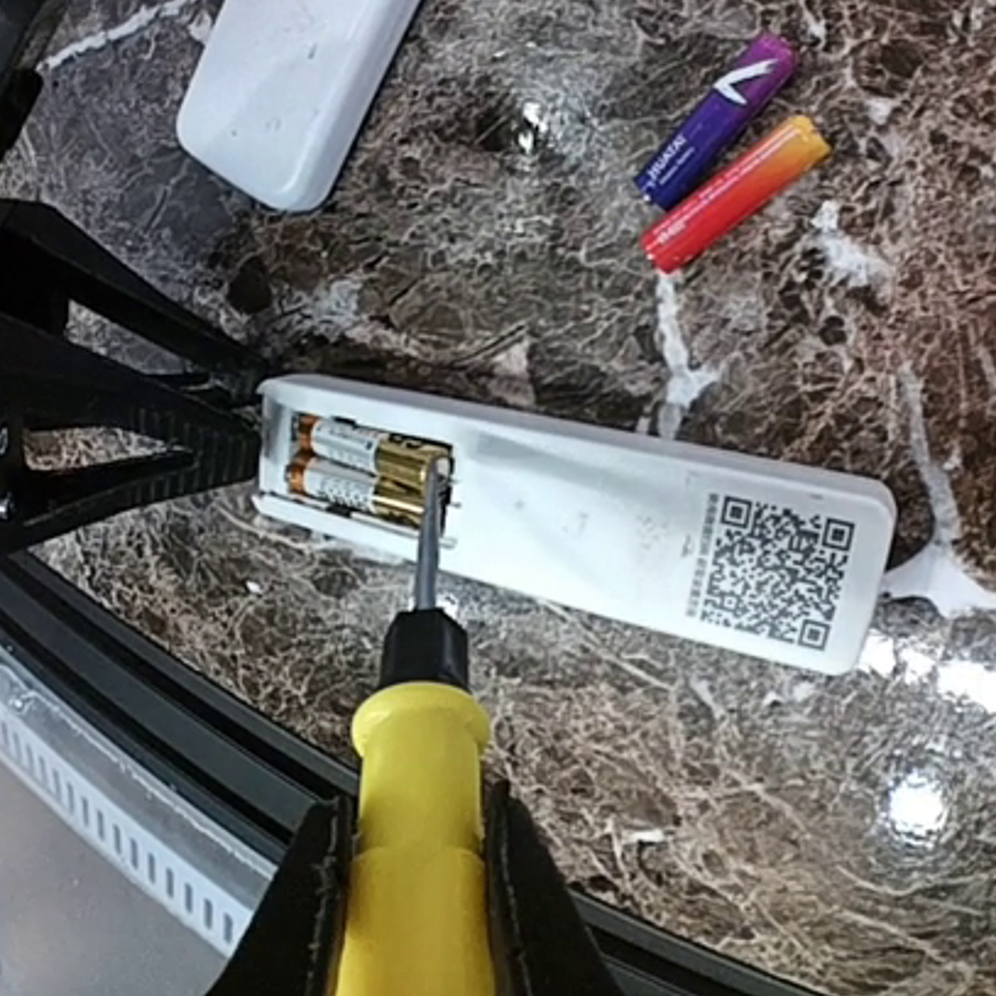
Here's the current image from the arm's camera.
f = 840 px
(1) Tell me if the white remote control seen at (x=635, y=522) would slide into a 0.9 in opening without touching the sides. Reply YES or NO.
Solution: NO
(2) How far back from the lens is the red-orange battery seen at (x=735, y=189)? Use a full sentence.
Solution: The estimated depth of the red-orange battery seen at (x=735, y=189) from the camera is 5.9 in.
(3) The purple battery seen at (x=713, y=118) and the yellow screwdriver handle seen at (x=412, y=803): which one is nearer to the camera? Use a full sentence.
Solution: Of the purple battery seen at (x=713, y=118) and the yellow screwdriver handle seen at (x=412, y=803), the shallower in depth is the yellow screwdriver handle.
